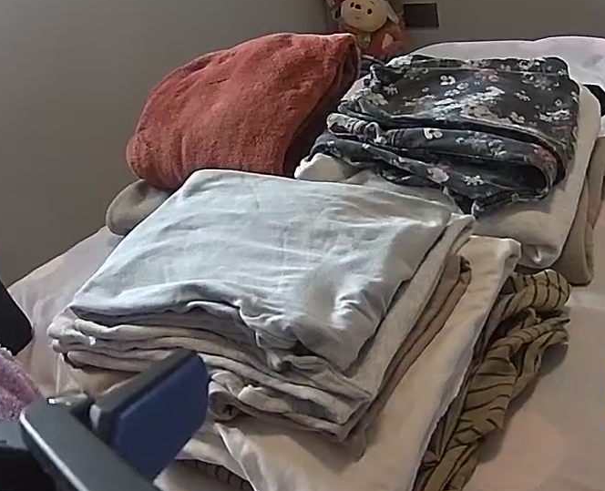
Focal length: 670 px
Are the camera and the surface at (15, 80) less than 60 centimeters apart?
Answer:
Nope.
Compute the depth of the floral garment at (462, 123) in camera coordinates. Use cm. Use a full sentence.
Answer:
The distance between the camera and the floral garment at (462, 123) comes out to 60.6 centimeters.
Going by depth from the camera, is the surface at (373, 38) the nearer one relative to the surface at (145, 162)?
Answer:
Nope.
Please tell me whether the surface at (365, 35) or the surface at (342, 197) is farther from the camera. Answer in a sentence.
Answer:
In this photo, of the surface at (365, 35) and the surface at (342, 197), the more distant one is the surface at (365, 35).
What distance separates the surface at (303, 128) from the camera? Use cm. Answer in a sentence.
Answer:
The camera is separated from the surface at (303, 128) by 68.9 centimeters.
